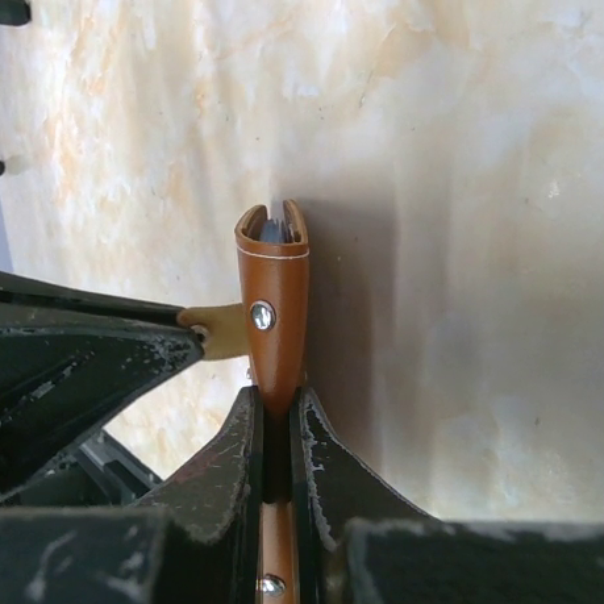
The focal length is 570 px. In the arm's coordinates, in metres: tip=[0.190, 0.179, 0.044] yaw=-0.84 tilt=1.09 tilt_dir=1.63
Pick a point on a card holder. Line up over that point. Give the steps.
Card holder: at (271, 309)
Spot straight below the gripper: (380, 372)
Gap right in the image ≈ 0.015 m (measured in the arm's xy plane; from this camera angle, the point appears left of the landing spot)
Gap up in the image ≈ 0.029 m
Image right, in the arm's axes = (cos(yaw), sin(yaw)) = (cos(-0.84), sin(-0.84)) = (0.667, -0.745)
Image up, in the arm's axes = (-sin(yaw), cos(yaw)) = (0.745, 0.667)
Move = gap right × image right + gap up × image up = 0.015 × (0.667, -0.745) + 0.029 × (0.745, 0.667) = (0.032, 0.008) m
Target = tip + move = (0.190, 0.179) + (0.032, 0.008) = (0.222, 0.187) m
Distance to move = √(0.032² + 0.008²) = 0.033 m
Lined up already (within 0.02 m)? 0.033 ≥ 0.02, so no
